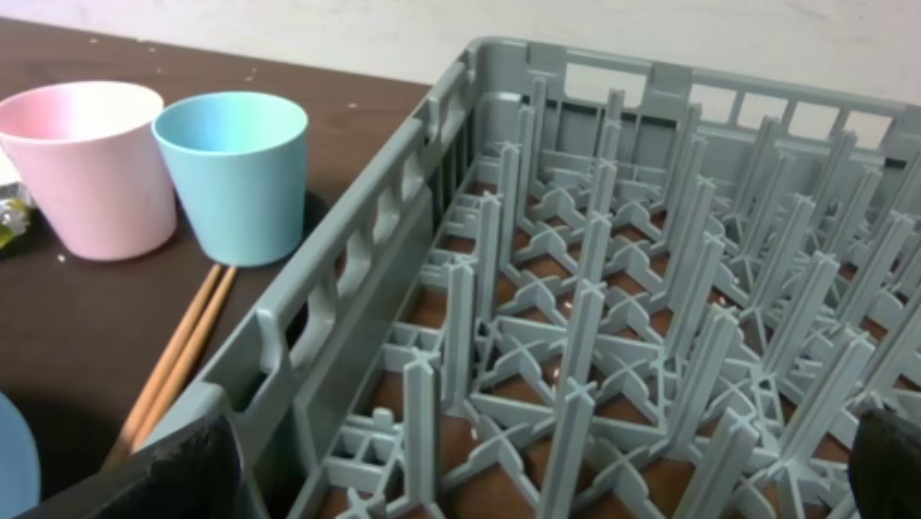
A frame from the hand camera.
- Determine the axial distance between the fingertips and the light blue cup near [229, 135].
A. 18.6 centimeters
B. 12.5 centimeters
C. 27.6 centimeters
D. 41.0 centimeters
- C
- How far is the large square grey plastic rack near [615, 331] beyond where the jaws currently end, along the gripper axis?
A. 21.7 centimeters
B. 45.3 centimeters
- A
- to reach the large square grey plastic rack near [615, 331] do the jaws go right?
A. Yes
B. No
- A
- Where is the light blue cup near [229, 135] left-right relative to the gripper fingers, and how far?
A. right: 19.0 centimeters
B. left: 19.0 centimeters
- B
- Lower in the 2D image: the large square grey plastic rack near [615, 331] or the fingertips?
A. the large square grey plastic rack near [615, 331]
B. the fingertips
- B
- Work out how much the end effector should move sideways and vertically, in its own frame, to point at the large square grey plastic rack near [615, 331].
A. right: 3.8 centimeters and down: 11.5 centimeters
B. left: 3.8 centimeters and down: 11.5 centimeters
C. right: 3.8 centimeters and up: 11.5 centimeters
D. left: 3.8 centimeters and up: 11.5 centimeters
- A
